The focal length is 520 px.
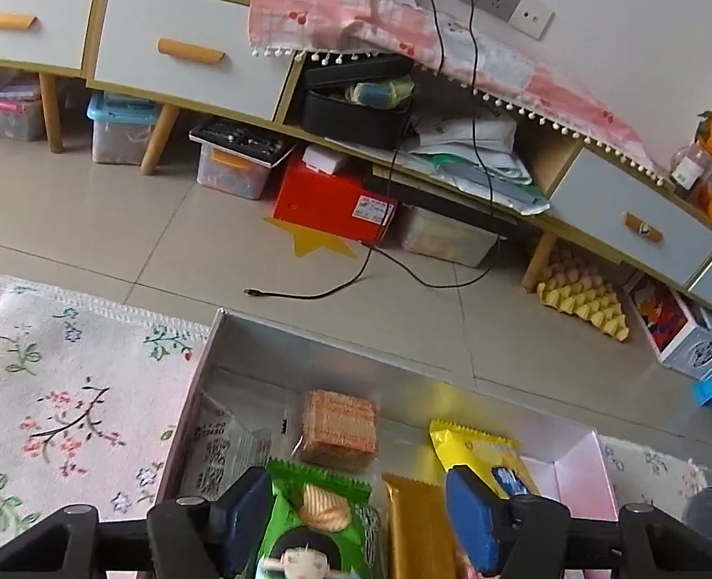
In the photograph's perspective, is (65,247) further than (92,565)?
Yes

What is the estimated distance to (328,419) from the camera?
0.848 feet

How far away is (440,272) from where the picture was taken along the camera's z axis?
42.21 inches

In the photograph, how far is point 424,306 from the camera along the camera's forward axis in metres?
0.970

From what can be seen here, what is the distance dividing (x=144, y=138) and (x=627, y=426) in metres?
1.153

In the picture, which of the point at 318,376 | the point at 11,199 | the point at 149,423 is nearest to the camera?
the point at 149,423

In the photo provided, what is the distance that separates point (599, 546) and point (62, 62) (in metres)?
1.044

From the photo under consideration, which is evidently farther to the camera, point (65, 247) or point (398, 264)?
point (398, 264)

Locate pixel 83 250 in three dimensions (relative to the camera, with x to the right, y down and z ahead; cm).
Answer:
(-45.1, -7.7, 77.1)

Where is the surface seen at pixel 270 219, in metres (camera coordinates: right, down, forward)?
(-0.168, -0.139, 1.002)

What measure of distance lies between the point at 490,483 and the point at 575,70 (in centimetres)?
110.2

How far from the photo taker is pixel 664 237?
0.998 metres

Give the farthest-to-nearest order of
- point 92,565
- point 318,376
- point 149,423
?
point 318,376 > point 149,423 > point 92,565

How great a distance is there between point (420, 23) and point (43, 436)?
85.9 centimetres

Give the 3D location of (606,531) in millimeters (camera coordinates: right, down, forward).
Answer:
(49, 45, 83)

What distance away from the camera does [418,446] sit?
29.6cm

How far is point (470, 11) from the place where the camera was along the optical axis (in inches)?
37.47

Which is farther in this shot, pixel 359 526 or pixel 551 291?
pixel 551 291

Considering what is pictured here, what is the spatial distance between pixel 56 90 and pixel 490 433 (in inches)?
39.76

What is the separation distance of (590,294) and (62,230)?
46.46 inches

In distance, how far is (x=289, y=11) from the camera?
0.760m

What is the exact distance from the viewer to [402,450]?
0.290 meters

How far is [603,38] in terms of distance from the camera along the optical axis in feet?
3.266
